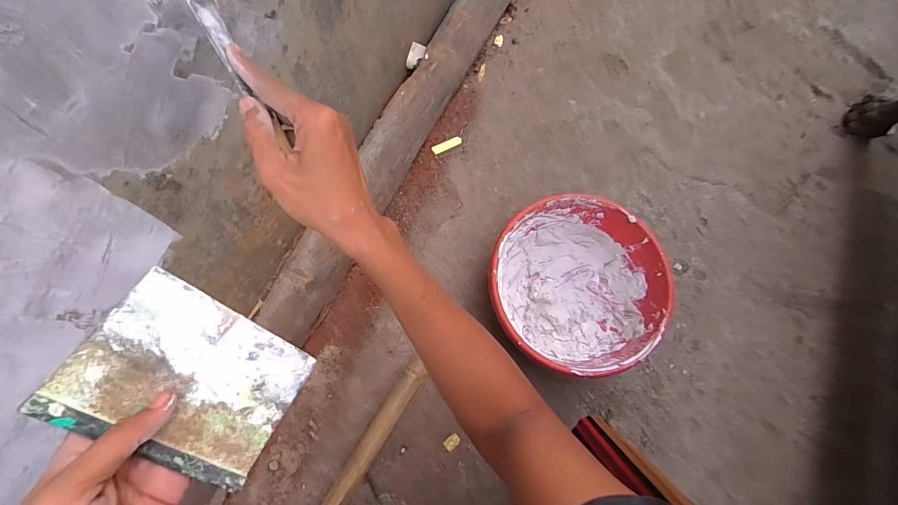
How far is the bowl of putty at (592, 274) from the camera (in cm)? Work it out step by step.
Edges: (488, 285), (674, 285)
Physical span ≈ 28.2 cm
Span in the image = 674 - 488 = 186 px
Focal length ≈ 380 px
Distance = focal length · physical span / span in the image = 380 · 28.2 / 186 = 57.6 cm
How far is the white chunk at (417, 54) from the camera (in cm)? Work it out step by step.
Edges: (421, 44), (412, 70)
Physical span ≈ 4.7 cm
Span in the image = √((421 - 412)² + (70 - 44)²) = 28 px
Distance = focal length · physical span / span in the image = 380 · 4.7 / 28 = 63.8 cm
